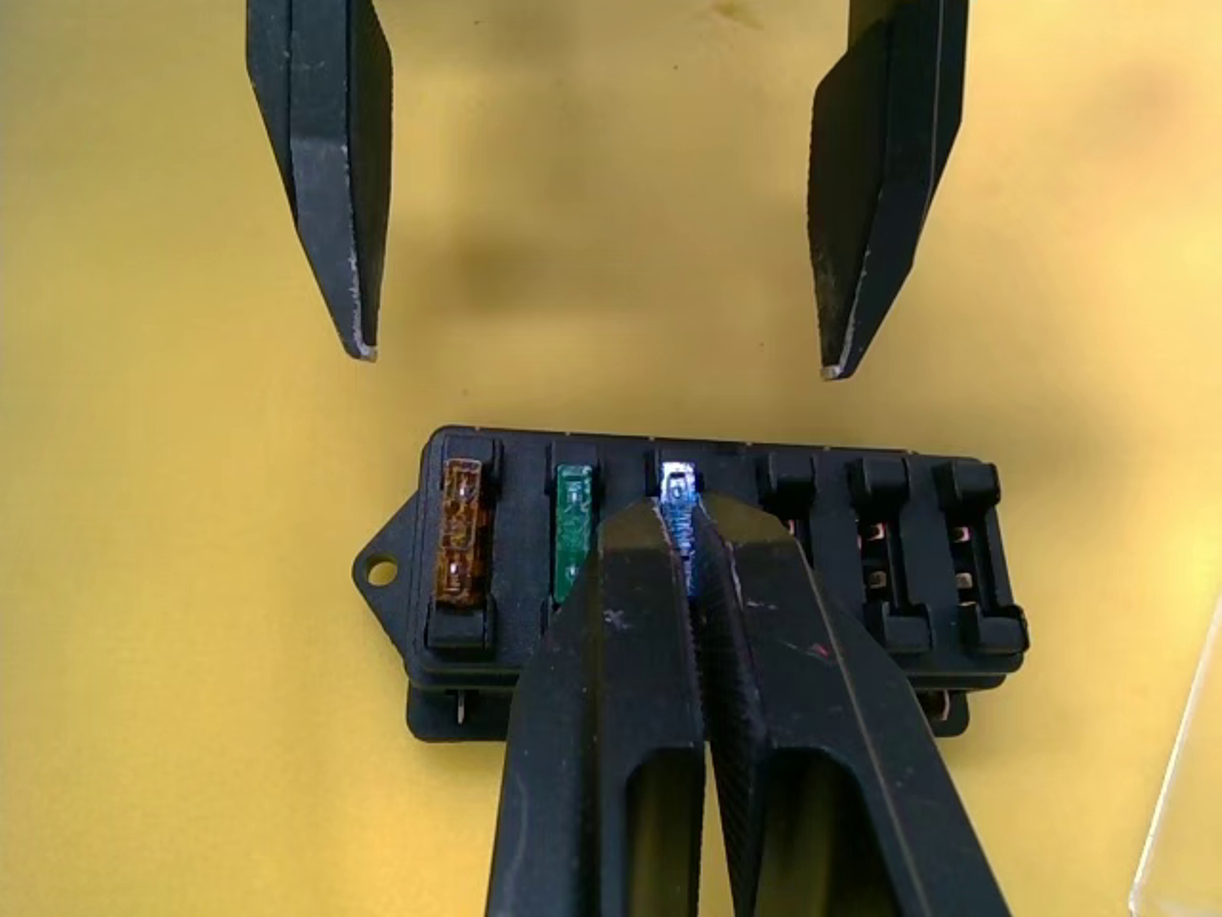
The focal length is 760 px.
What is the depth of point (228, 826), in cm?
10.9
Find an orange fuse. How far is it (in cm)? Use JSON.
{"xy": [461, 537], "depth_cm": 10.9}
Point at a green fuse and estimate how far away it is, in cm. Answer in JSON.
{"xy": [569, 537], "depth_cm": 11.2}
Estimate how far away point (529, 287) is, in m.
0.15
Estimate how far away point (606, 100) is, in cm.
16.6
